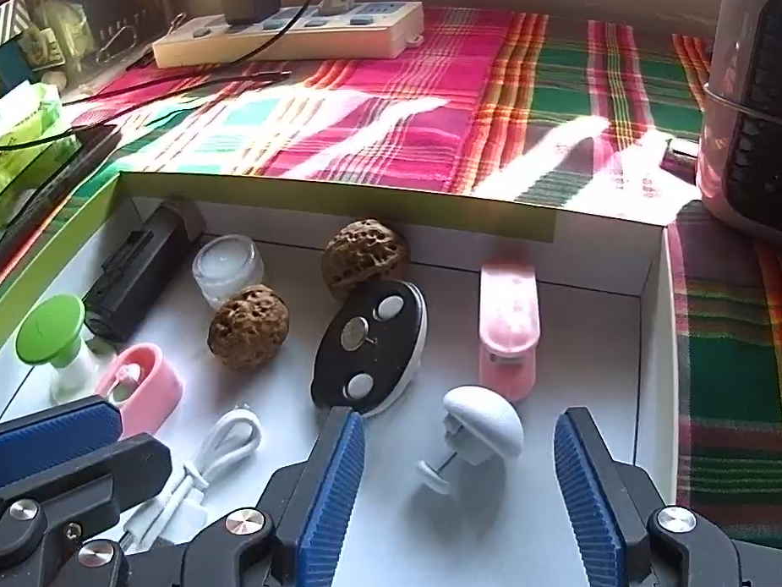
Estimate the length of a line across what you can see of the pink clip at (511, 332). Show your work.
True size ≈ 1.7 cm
Endpoints: (478, 332), (539, 332)
Apparent size = 539 − 478 = 61 px
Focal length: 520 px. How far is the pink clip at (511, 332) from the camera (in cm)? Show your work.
Distance from the camera = focal length × true size ÷ apparent size = 520 × 1.7 ÷ 61 = 14.5 cm
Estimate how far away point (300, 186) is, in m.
0.189
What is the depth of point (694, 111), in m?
0.295
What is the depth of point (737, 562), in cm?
6.4
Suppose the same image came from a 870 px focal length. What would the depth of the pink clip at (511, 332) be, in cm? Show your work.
Distance from the camera = focal length × true size ÷ apparent size = 870 × 1.7 ÷ 61 = 24.2 cm
